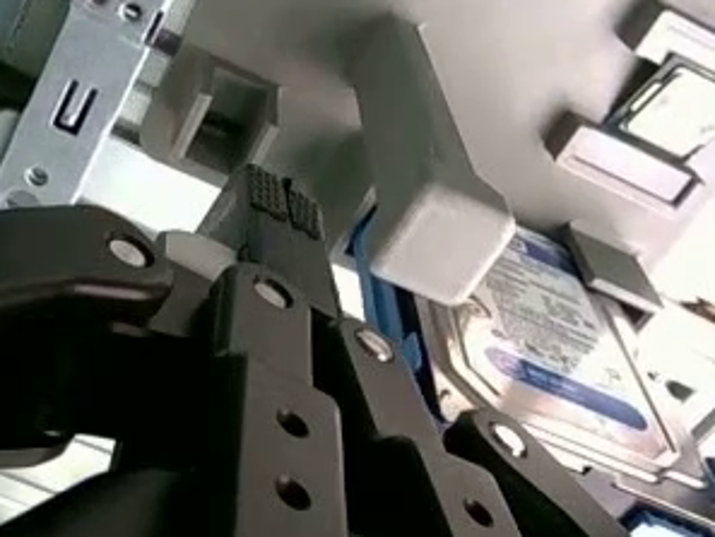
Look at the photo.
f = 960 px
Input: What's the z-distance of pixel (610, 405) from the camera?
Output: 30.8 cm
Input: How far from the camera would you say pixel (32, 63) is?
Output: 19.1 cm
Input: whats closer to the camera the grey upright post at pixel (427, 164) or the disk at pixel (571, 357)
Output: the grey upright post
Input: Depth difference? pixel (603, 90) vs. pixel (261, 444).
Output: 28.5 cm
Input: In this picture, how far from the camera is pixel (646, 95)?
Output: 36.9 cm
